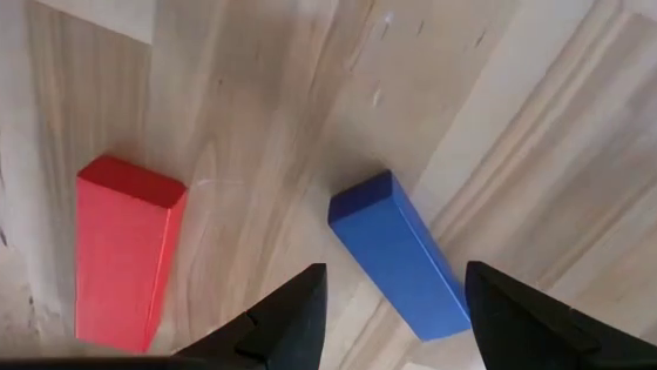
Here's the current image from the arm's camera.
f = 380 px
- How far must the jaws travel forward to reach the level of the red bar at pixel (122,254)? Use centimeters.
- Approx. 2.4 centimeters
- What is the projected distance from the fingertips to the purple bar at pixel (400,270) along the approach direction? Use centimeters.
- Approx. 2.3 centimeters
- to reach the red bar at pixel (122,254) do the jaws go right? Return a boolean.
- False
